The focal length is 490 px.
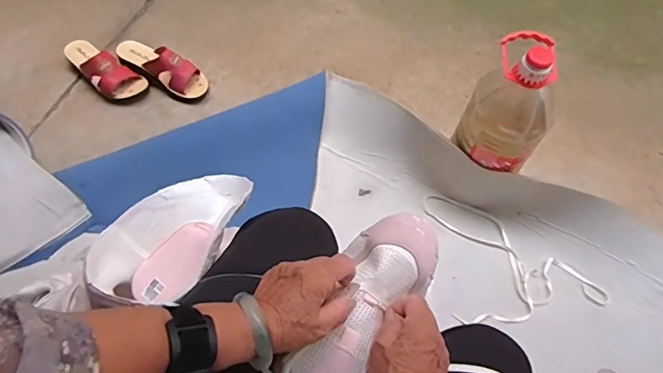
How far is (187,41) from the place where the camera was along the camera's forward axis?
1.199 meters

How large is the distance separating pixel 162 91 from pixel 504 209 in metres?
0.793

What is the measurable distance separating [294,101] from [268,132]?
8.8 cm

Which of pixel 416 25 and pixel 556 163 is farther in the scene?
pixel 416 25

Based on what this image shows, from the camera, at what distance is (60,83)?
1.112 metres

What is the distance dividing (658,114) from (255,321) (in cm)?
124.5

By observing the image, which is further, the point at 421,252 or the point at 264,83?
the point at 264,83

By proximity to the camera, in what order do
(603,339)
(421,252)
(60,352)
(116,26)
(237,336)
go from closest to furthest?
(60,352), (237,336), (421,252), (603,339), (116,26)

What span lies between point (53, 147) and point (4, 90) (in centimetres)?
20.9

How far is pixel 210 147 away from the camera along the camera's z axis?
0.992 meters

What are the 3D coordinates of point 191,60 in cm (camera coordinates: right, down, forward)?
(-33.5, -30.0, 116.1)

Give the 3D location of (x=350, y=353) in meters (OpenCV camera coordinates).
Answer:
(0.018, 0.156, 0.453)

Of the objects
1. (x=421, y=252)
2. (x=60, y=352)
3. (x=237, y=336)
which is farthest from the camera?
(x=421, y=252)

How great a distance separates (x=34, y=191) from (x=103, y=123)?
198 mm

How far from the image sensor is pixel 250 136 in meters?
1.012

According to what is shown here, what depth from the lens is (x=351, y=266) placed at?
0.452 meters

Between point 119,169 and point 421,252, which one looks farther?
point 119,169

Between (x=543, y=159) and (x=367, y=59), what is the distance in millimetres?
481

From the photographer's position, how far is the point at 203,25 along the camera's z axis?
1229 millimetres

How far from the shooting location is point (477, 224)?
989 millimetres

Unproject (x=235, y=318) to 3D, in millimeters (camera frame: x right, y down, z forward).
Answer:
(-76, 105, 387)

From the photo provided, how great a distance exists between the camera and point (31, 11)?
46.68 inches

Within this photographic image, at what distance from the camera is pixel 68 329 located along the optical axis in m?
0.306
